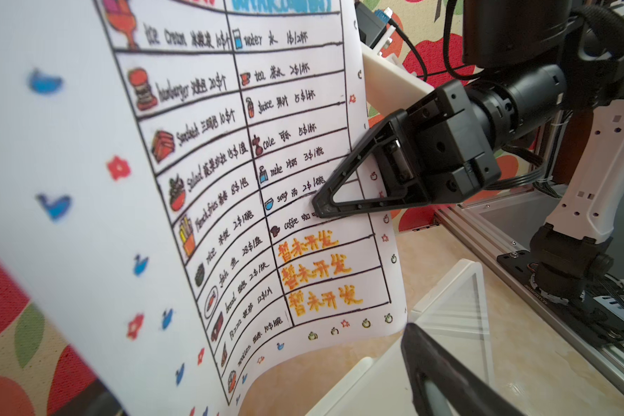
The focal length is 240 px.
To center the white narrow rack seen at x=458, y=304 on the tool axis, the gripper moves 16.1 cm right and 9.3 cm down.
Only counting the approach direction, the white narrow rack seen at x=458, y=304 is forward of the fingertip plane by 9.4 cm.
